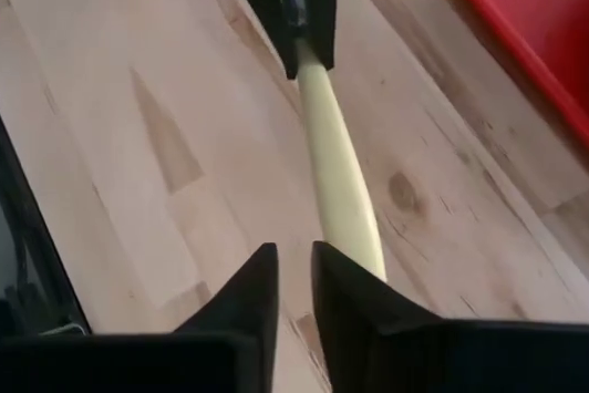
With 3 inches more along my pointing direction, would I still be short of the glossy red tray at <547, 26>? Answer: Yep
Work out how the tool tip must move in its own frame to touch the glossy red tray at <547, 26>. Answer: Move the gripper 195 millimeters to the right, 80 millimeters up and 184 millimeters forward.
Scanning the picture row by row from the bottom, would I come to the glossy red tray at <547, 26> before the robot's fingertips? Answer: Nope.
